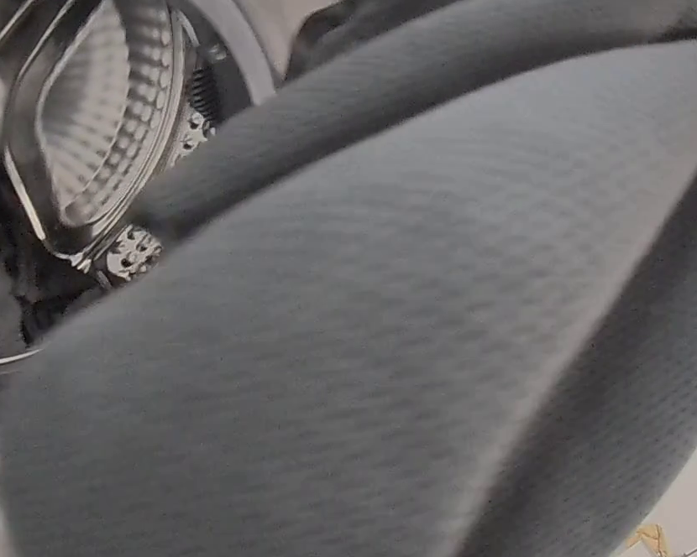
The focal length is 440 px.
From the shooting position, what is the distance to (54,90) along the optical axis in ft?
1.267

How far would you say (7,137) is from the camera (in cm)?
36.3

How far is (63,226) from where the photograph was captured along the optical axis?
1.582ft

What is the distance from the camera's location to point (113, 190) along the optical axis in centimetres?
51.2

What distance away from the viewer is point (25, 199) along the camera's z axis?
41.9 cm

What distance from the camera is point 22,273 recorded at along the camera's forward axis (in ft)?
1.059

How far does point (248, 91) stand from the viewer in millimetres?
241
